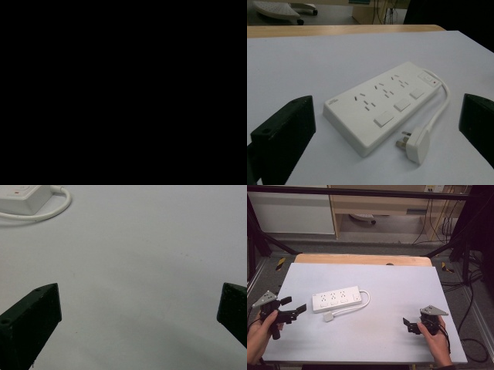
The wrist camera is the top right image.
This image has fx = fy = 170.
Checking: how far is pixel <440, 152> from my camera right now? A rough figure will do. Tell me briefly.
The depth is 24 centimetres.
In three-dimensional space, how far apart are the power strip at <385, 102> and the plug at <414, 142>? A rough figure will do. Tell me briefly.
My estimate is 7 centimetres.
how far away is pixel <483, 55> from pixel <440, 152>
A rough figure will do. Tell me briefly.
Roughly 46 centimetres.
